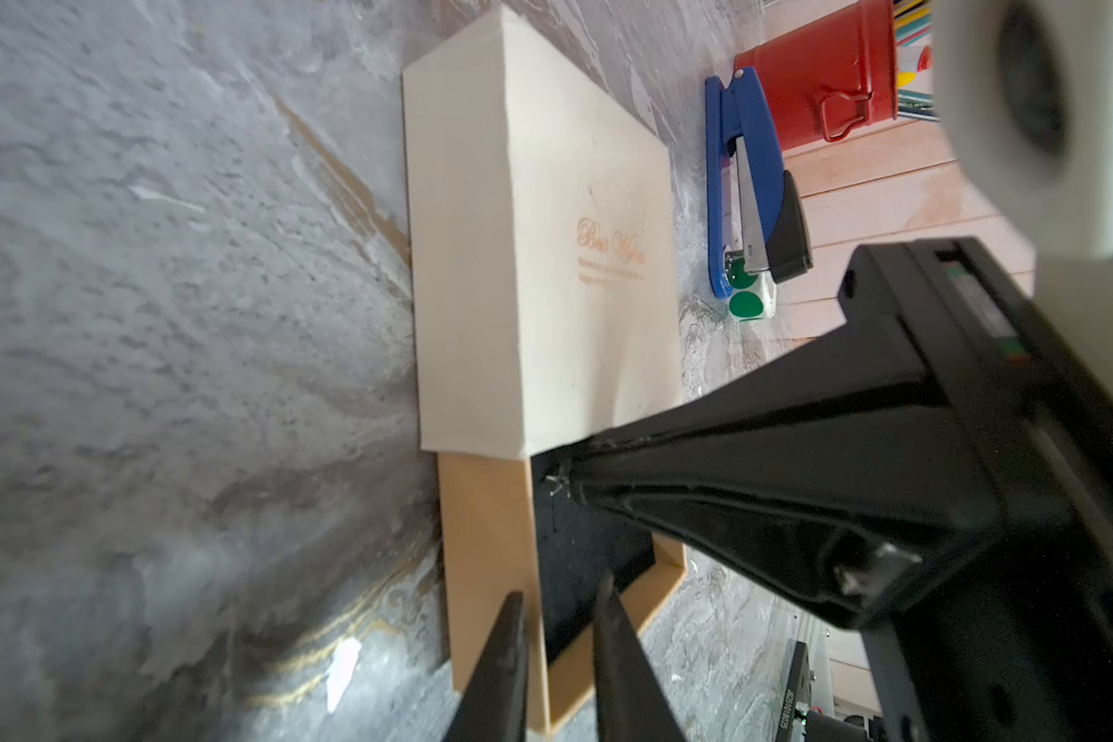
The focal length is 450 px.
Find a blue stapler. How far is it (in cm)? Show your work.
Position in the image: (770, 255)
Edges: (724, 85), (762, 276)
Size in the image = √((762 - 724)² + (276 - 85)²) = 195 px
True size ≈ 13.7 cm
Distance = focal length · true size / size in the image = 450 · 13.7 / 195 = 31.6 cm
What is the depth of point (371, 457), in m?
0.103
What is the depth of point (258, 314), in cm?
8.6
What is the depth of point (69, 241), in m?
0.067
